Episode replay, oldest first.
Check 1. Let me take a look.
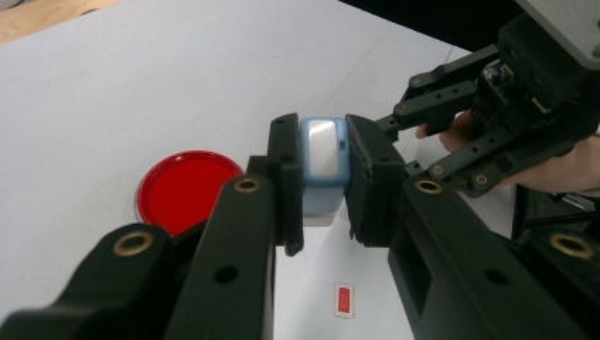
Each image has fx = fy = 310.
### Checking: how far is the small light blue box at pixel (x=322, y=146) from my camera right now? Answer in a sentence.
Its depth is about 108 mm.

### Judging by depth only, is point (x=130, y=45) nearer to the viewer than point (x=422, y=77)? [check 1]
no

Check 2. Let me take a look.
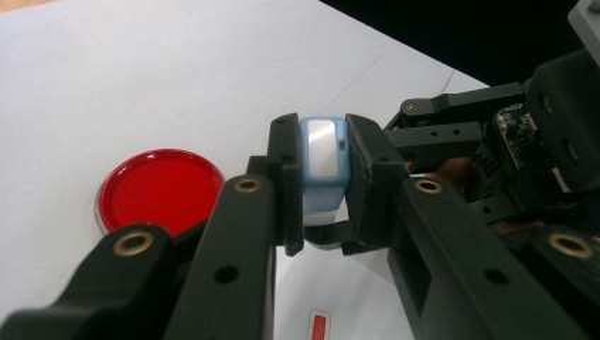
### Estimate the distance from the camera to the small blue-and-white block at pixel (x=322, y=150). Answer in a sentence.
Its depth is about 103 mm.

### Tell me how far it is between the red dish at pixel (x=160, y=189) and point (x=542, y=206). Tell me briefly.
Best guess: 203 mm.

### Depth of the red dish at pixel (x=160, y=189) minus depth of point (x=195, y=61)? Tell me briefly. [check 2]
Just about -110 mm.

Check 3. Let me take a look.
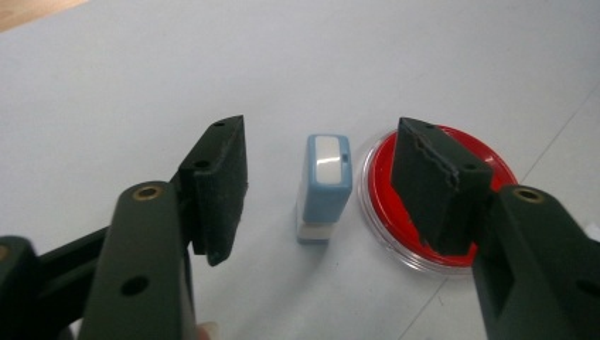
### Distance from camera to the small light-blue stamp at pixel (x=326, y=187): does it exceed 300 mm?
no

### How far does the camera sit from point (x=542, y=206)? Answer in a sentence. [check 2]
I'd say 117 mm.

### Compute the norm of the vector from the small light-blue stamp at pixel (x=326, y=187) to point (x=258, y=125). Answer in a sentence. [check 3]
I'd say 86 mm.

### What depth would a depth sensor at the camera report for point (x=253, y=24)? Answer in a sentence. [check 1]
It's about 392 mm away.

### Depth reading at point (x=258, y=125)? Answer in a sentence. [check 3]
The camera is 179 mm from point (x=258, y=125).

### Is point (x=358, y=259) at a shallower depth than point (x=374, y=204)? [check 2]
no

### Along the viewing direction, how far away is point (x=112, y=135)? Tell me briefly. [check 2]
Looks like 233 mm.

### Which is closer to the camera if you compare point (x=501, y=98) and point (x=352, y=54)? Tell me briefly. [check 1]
Going with point (x=501, y=98).

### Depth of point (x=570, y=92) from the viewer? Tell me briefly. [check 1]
143 mm.

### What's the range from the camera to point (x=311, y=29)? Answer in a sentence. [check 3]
It's about 223 mm away.

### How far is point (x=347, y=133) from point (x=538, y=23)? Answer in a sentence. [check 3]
That's roughly 202 mm.

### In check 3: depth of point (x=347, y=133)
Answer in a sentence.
I'd say 180 mm.

